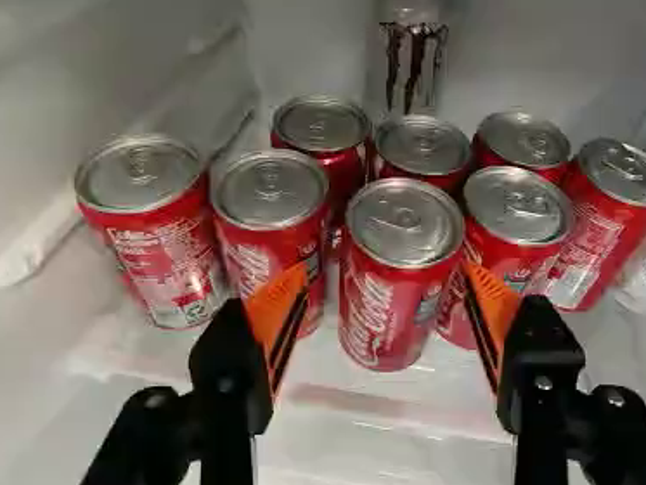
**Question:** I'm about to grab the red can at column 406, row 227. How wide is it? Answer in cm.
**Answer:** 4.8 centimetres wide.

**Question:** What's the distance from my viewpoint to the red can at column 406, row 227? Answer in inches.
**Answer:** It's about 7.3 inches away.

